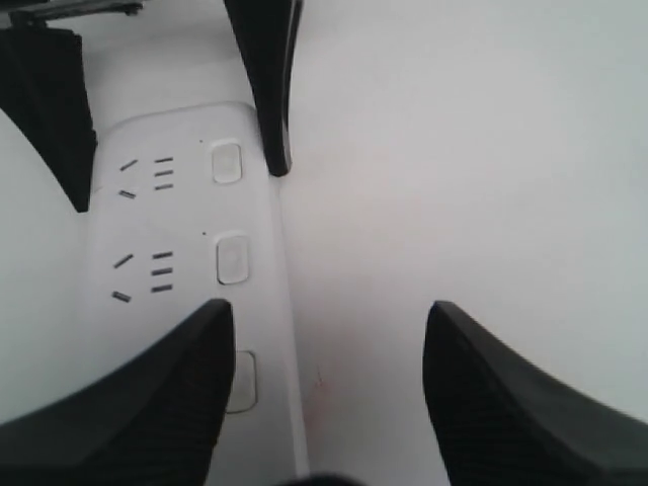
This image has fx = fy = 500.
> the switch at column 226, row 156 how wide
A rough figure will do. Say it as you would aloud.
One centimetre
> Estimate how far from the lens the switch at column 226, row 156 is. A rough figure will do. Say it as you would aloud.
Twenty centimetres
